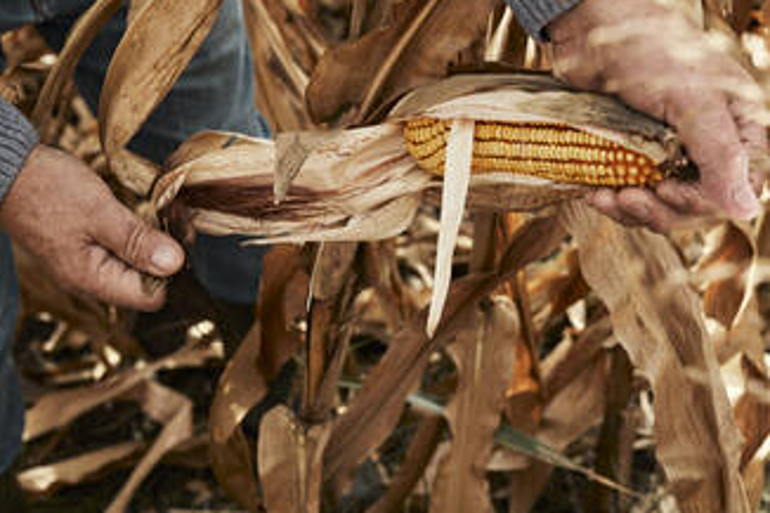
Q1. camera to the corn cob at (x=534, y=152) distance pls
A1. It's roughly 1.018 meters from the lens.

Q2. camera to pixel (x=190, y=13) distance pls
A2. It's roughly 1.138 meters from the lens.

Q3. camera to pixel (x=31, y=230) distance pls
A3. It's roughly 1.126 meters from the lens.

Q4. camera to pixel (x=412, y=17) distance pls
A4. It's roughly 1.124 meters from the lens.

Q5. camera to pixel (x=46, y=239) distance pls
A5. It's roughly 1.128 meters from the lens.

